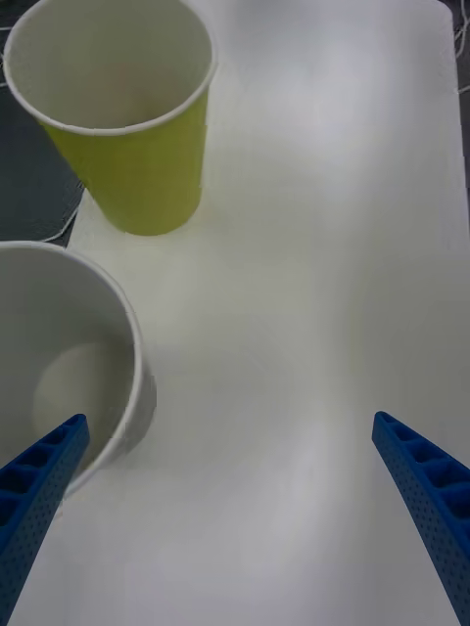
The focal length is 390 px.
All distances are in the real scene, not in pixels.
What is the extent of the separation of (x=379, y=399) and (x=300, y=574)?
23.2 cm

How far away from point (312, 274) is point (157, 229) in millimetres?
238

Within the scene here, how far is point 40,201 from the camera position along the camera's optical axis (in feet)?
4.748

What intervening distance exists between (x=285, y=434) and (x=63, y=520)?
0.938 ft

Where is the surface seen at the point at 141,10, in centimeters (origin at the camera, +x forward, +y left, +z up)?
(42.3, 10.2, 33.9)

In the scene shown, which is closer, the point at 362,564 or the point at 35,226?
the point at 362,564

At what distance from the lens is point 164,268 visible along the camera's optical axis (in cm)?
56.2

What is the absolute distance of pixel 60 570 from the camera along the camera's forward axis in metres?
0.435

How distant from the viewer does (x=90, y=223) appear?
58.4 centimetres

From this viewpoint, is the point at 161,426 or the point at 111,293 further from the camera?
the point at 161,426

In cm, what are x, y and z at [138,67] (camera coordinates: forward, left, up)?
(47.9, 11.9, 31.1)

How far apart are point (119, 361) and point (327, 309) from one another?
0.296m

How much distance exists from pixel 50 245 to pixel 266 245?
338 mm

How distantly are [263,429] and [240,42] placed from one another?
698 mm

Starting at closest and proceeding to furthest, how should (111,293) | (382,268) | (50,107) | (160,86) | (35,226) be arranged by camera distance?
1. (111,293)
2. (50,107)
3. (160,86)
4. (382,268)
5. (35,226)

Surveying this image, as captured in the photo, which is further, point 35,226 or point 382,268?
point 35,226

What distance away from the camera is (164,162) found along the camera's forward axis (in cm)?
42.4

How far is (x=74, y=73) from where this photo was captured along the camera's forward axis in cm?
45.7

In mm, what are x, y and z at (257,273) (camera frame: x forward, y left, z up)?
(563, -34, 61)

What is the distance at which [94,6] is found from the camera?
1.378 ft

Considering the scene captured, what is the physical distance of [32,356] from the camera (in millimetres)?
470

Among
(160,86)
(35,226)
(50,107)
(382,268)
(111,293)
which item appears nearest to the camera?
(111,293)

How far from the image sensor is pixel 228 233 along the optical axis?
584 millimetres
